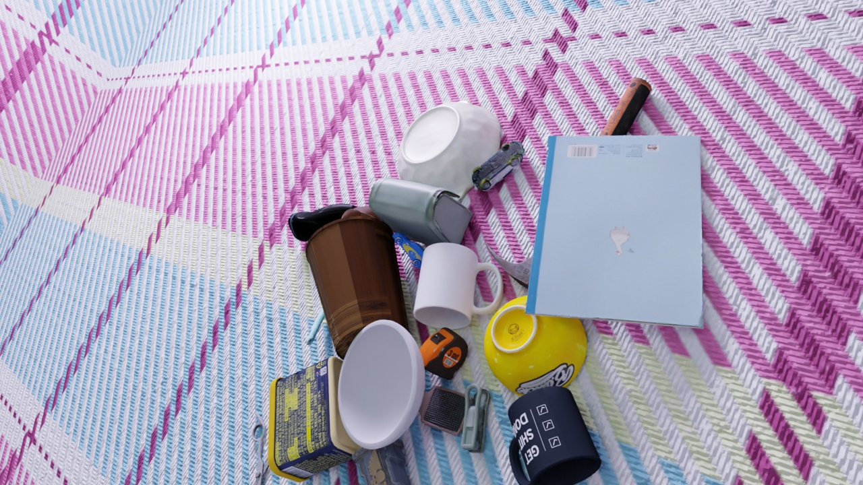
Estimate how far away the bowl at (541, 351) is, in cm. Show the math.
Opposite edges: (483, 345), (587, 345)
Real span across the view ≈ 11.7 cm
Span in pixels = 587 - 483 = 104 px
Focal length ≈ 620 px
Depth = focal length · real span / span in pixels = 620 · 11.7 / 104 = 69.8 cm
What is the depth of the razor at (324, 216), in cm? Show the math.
Opposite edges: (298, 239), (349, 204)
Real span across the view ≈ 10.7 cm
Span in pixels = √((349 - 298)² + (239 - 204)²) = 62 px
Depth = focal length · real span / span in pixels = 620 · 10.7 / 62 = 107.0 cm
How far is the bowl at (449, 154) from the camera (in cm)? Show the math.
Opposite edges: (466, 100), (435, 187)
Real span across the view ≈ 14.4 cm
Span in pixels = √((466 - 435)² + (187 - 100)²) = 92 px
Depth = focal length · real span / span in pixels = 620 · 14.4 / 92 = 97.0 cm
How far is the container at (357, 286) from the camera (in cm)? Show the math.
Opposite edges: (372, 215), (341, 358)
Real span across the view ≈ 20.3 cm
Span in pixels = √((372 - 341)² + (358 - 215)²) = 146 px
Depth = focal length · real span / span in pixels = 620 · 20.3 / 146 = 86.2 cm
